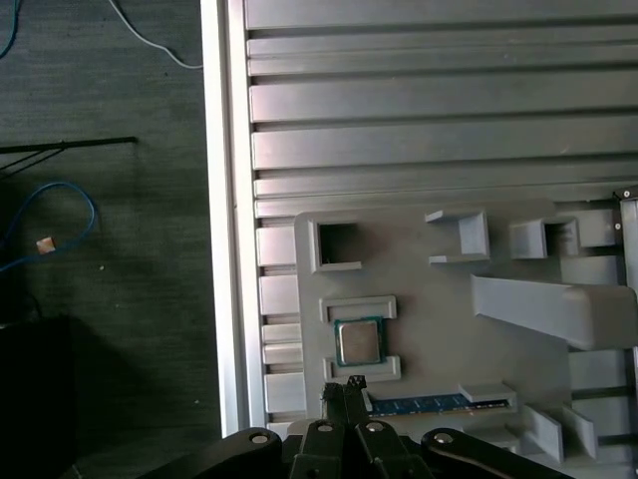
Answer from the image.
1. How far away from the viewer does the cpu near (357,340) sit?
Options: 48.4 cm | 30.5 cm
30.5 cm
2. Can you tell how much farther the camera is from pixel (175,237) than from pixel (446,348)?
Options: 85.2 cm | 259.6 cm | 48.8 cm | 148.8 cm
85.2 cm
3. Report the depth value at the fixture plate near (419,288).
Options: 95.2 cm | 66.3 cm | 32.1 cm | 46.1 cm
32.1 cm
4. the camera and the green memory stick near (440,405) less than 10 cm apart?
Options: Yes | No
No
5. From the camera, how far is pixel (163,357)?
Options: 168.5 cm | 357.7 cm | 245.5 cm | 115.7 cm
115.7 cm
6. More than 77 cm between the camera and pixel (70,275)?
Options: Yes | No
Yes
